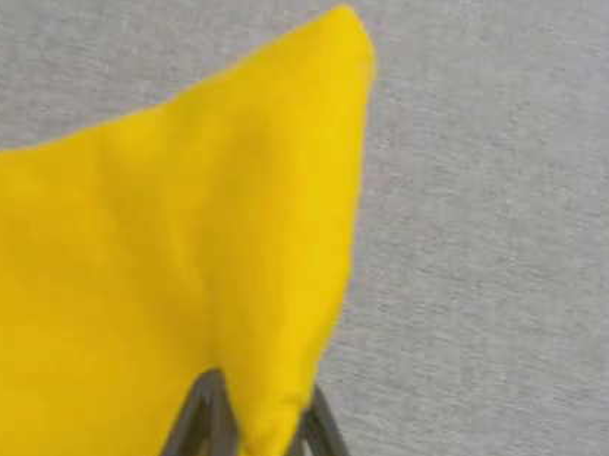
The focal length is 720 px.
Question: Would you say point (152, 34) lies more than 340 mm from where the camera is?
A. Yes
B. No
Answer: B. No

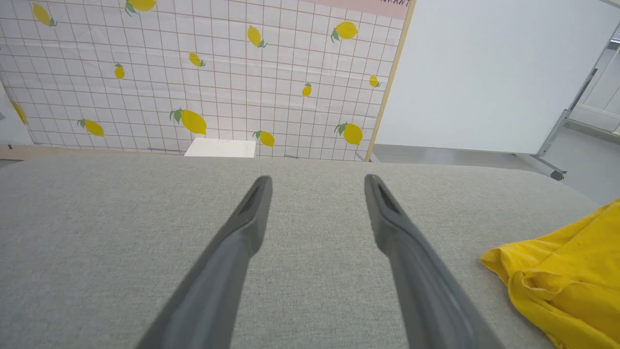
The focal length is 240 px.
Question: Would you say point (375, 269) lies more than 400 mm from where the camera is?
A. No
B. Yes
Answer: A. No

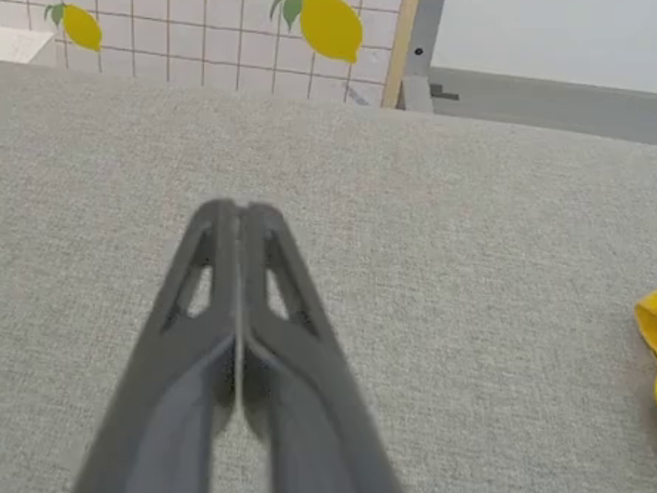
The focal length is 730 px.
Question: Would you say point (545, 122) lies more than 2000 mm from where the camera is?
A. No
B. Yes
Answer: A. No

